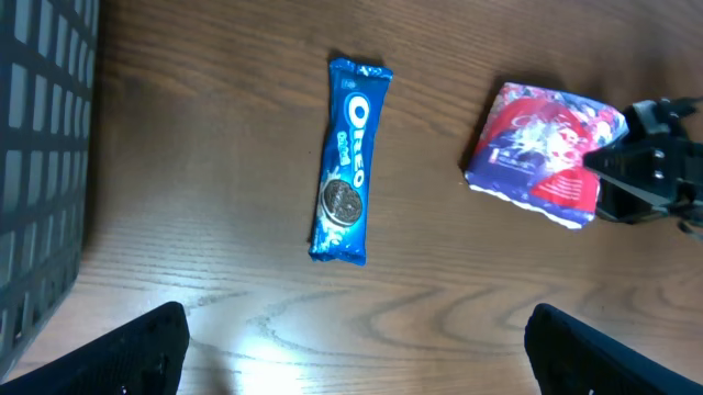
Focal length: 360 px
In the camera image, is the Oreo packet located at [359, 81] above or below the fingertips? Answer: Above
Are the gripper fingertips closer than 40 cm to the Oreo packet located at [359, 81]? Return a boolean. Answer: True
